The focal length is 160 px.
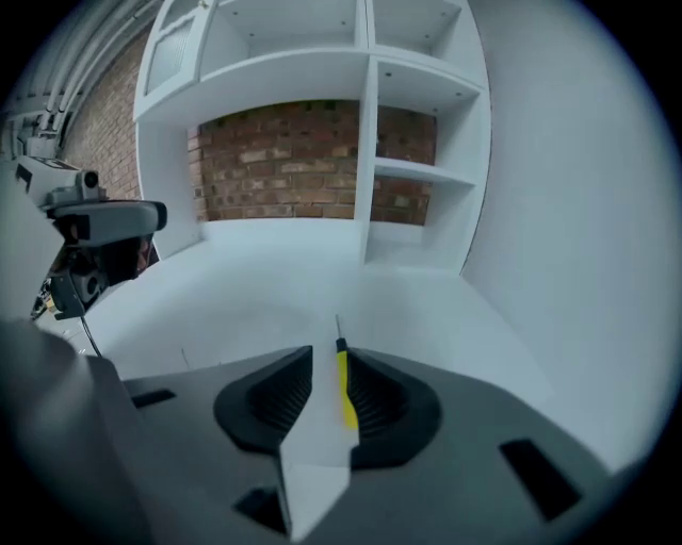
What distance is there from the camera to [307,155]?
51.6cm

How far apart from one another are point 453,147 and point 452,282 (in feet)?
1.28

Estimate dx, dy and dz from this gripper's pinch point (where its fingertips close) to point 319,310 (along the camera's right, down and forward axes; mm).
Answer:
(-23, 17, 175)

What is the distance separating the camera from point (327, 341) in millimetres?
226

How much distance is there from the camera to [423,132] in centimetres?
44.5

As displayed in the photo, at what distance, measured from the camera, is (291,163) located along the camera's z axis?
53.0 centimetres

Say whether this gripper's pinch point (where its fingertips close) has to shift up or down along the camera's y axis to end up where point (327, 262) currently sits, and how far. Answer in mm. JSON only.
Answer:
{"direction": "up", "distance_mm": 78}

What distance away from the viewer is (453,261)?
1.285 feet

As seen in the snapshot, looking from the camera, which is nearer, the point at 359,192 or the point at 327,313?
the point at 327,313

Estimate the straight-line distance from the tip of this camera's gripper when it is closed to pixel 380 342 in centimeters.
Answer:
15.2

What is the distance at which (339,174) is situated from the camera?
1.788ft

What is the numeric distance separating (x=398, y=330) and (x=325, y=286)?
0.562 feet

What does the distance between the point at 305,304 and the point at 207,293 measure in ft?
0.74

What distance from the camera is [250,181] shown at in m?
0.56

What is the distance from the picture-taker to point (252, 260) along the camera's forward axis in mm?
440

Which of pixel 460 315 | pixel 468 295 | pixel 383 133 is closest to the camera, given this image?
pixel 460 315

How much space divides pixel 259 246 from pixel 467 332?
628 millimetres

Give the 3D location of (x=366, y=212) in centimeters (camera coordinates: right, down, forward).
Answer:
(6.7, -13.1, 33.8)

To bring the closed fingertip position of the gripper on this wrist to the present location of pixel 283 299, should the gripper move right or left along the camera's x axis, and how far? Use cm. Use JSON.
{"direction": "left", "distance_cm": 9.4}

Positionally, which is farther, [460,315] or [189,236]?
[189,236]

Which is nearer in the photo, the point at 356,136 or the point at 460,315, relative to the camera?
the point at 460,315

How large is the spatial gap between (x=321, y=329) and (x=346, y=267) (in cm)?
20.5

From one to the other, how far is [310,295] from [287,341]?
0.372 ft

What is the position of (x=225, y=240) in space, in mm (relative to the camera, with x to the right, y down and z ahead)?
(-469, -134, 597)

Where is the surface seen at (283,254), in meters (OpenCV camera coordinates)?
(-0.161, -0.052, 0.481)

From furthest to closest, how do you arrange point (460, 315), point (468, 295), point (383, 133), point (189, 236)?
1. point (189, 236)
2. point (383, 133)
3. point (468, 295)
4. point (460, 315)

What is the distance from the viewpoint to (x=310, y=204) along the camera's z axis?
23.81 inches
